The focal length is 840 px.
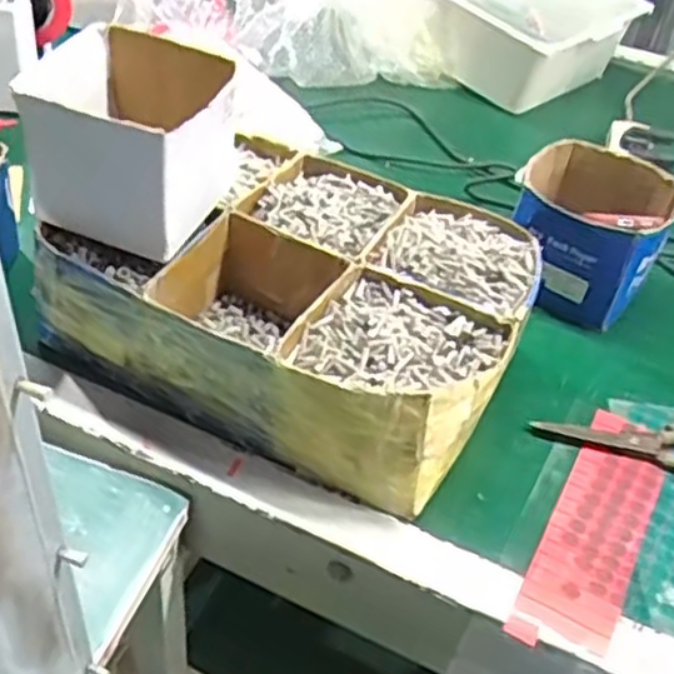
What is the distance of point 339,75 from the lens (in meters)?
1.162

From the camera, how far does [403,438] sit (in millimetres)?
594

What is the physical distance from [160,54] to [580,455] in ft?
1.582

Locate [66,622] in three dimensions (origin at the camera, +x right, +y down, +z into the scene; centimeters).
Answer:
(-14.6, 15.4, 44.9)

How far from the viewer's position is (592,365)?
2.603 ft

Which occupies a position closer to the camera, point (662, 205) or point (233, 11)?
point (662, 205)

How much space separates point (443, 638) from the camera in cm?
61.7

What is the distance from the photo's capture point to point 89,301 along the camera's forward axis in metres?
0.656

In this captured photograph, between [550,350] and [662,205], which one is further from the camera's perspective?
[662,205]

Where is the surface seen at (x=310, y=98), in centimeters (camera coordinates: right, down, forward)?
(-3.7, -33.1, 114.7)

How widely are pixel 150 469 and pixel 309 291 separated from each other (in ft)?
0.662

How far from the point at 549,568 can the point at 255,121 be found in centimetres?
63.2

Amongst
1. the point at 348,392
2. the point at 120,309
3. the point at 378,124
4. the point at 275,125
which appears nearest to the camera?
the point at 348,392

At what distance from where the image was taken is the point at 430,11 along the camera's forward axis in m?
1.119

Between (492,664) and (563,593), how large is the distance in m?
0.071

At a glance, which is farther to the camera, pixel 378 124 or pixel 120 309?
pixel 378 124

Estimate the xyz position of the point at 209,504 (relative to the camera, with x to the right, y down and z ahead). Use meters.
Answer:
(-0.099, 0.130, 0.648)

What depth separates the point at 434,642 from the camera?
62.4cm

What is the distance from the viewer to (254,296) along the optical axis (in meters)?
0.759

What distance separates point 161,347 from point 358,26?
2.102 feet

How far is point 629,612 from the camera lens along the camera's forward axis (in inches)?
23.83

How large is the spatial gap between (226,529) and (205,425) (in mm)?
84

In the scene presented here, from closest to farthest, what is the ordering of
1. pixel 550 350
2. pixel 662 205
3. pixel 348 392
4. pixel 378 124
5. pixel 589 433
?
pixel 348 392 < pixel 589 433 < pixel 550 350 < pixel 662 205 < pixel 378 124
